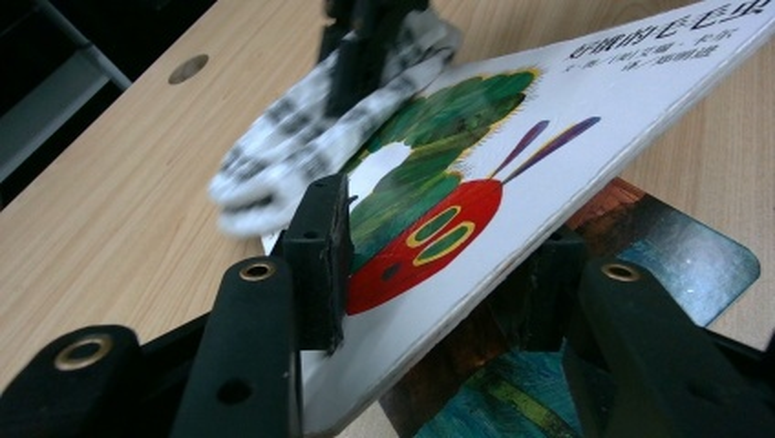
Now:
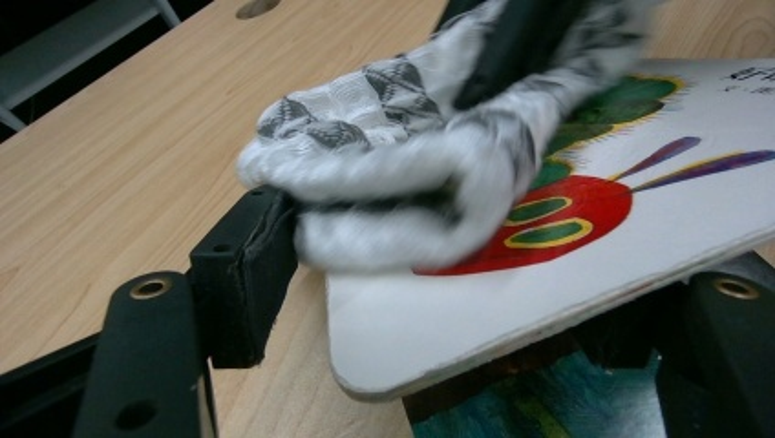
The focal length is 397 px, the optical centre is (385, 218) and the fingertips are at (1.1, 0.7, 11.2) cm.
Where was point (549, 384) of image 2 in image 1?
[514, 364]
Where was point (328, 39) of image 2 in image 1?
[256, 90]
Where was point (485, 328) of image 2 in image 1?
[398, 344]
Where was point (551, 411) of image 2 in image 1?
[522, 389]
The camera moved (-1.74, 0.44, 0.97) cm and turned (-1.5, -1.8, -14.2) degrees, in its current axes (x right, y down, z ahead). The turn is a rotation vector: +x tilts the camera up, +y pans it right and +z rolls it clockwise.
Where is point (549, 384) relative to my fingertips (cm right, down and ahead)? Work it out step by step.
In image 1: (514, 364)
Lens distortion: small
Without the rotation = (514, 364) rotated by (1.5, 1.8, 14.2) degrees = (488, 382)
Disparity in x = 488 − 549 = -61 px
Pixels from centre = 488 − 385 = 103 px
Depth = (focal length × move right − pixels from centre × move ahead) / disparity = (397 × (-1.74) − 103 × 0.97) / (-61) = (-690.78 − 99.91) / (-61) = -790.69 / (-61) = 13.0 cm
Right of the camera = (x − centre x) × depth / focal length = (549 − 385) × 13.0 / 397 = 5.4 cm
Down from the camera = (y − centre y) × depth / focal length = (384 − 218) × 13.0 / 397 = 5.4 cm
From the fingertips = (right, down, depth) − fingertips = (5.4, 5.4, 13.0) − (1.1, 0.7, 11.2) = (4.3, 4.7, 1.8) cm
Between the fingers? no
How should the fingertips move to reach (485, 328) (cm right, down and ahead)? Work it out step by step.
In image 1: (398, 344)
Lens distortion: small
Without the rotation = (398, 344) rotated by (1.5, 1.8, 14.2) degrees = (380, 334)
Disparity in x = 380 − 485 = -105 px
Pixels from centre = 380 − 385 = -5 px
Depth = (focal length × move right − pixels from centre × move ahead) / disparity = (397 × (-1.74) − (-5) × 0.97) / (-105) = (-690.78 − (-4.85)) / (-105) = -685.93 / (-105) = 6.5 cm
Right of the camera = (x − centre x) × depth / focal length = (485 − 385) × 6.5 / 397 = 1.6 cm
Down from the camera = (y − centre y) × depth / focal length = (328 − 218) × 6.5 / 397 = 1.8 cm
From the fingertips = (right, down, depth) − fingertips = (1.6, 1.8, 6.5) − (1.1, 0.7, 11.2) = (0.5, 1.1, -4.7) cm
Between the fingers? maybe
